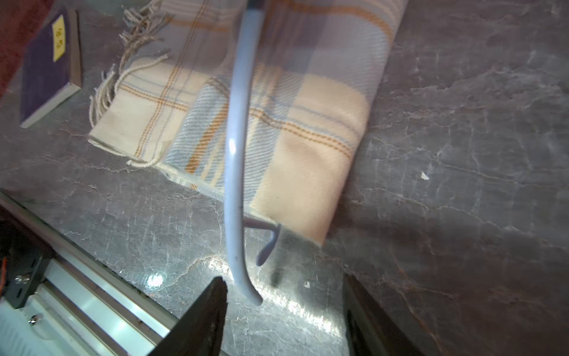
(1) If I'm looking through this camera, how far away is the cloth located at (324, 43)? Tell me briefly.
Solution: Around 16.5 cm.
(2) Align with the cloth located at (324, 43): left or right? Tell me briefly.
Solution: Right, as far as I can tell.
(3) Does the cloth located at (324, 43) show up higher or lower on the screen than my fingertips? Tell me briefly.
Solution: The cloth located at (324, 43) is higher in the 2D image.
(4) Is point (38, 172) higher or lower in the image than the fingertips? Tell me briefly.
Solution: In the image, point (38, 172) appears higher than the fingertips.
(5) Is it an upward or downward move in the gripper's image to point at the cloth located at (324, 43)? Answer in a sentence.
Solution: Go up to aim at the cloth located at (324, 43).
